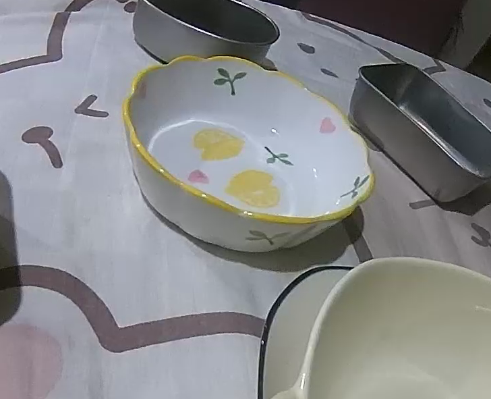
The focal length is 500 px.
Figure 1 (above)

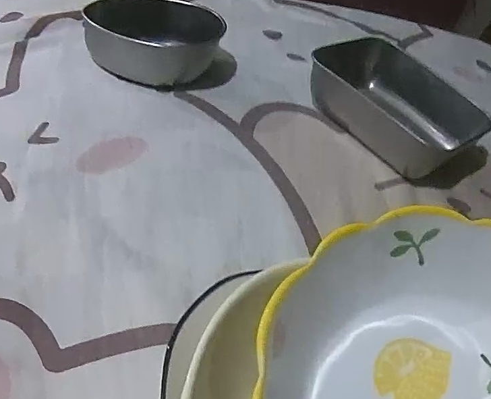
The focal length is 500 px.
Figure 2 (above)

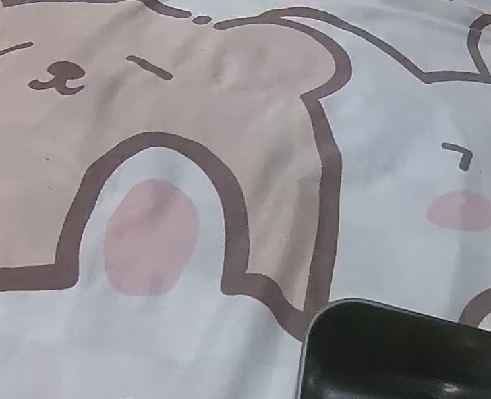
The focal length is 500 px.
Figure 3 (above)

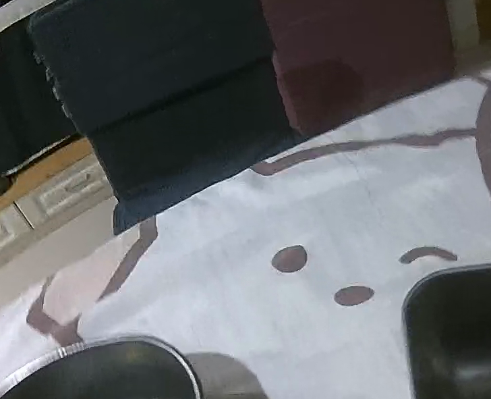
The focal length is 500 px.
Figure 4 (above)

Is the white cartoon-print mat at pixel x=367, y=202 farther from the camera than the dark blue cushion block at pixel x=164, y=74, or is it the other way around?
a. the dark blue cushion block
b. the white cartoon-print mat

a

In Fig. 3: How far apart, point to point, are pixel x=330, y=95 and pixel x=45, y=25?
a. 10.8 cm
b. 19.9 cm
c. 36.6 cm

b

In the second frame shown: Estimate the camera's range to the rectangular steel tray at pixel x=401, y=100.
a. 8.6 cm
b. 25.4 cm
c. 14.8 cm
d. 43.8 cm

d

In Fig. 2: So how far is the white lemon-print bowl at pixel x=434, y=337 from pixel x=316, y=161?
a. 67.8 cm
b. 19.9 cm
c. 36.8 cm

b

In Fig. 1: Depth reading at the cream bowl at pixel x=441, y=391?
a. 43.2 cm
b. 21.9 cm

b

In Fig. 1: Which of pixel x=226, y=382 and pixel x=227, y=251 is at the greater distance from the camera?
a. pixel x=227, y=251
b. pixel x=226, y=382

a

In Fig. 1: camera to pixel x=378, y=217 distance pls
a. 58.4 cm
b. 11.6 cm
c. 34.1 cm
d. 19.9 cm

c

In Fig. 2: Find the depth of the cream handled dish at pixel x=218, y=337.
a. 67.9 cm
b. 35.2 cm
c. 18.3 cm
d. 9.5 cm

c

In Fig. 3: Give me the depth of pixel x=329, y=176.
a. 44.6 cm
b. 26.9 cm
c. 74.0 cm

b

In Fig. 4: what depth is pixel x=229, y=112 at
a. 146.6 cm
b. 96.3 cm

b

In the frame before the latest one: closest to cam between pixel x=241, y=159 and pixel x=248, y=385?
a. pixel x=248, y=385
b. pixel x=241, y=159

a

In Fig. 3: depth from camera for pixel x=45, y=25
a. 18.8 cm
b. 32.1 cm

b

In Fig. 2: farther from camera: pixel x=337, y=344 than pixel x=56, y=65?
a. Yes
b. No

b

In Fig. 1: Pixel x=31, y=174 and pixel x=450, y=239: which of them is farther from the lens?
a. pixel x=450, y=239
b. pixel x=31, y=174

a

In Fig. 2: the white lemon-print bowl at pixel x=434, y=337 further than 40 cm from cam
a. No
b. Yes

a

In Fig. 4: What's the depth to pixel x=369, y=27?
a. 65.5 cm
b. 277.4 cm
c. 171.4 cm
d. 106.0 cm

c

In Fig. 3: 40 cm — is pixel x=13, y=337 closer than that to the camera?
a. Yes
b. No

a

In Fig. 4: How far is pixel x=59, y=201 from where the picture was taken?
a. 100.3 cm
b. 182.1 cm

b

